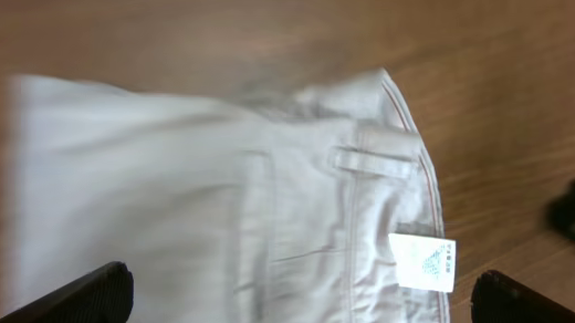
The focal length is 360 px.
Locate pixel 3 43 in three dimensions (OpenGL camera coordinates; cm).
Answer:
(-19.0, 7.9, -24.7)

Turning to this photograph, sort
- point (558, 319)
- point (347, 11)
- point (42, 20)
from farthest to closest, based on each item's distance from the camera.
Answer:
point (347, 11)
point (42, 20)
point (558, 319)

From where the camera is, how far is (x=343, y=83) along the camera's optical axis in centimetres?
29.4

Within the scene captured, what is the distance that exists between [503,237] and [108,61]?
1.190 feet

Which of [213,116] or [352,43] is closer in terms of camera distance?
[213,116]

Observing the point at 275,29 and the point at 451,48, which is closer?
the point at 275,29

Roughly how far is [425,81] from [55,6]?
290 millimetres

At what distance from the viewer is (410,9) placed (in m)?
0.307

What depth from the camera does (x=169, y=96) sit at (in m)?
0.267

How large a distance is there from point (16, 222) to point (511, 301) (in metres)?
0.287

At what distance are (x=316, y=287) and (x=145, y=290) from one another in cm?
12.8

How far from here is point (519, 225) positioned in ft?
1.071

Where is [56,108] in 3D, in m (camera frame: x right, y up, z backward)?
(-0.158, 0.036, -0.253)

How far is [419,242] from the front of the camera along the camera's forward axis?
29.2cm

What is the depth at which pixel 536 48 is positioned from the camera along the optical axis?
0.334 m

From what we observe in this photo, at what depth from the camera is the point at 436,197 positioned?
12.17 inches

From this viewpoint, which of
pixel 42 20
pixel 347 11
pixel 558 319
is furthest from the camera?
pixel 347 11

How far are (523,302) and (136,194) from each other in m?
0.246

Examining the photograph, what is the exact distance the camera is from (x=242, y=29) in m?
0.278

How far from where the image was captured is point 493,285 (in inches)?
3.32

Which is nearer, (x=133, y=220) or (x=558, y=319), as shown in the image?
(x=558, y=319)

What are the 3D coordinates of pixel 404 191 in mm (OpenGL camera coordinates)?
(99, -26, -301)

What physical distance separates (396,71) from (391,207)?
11.6 centimetres
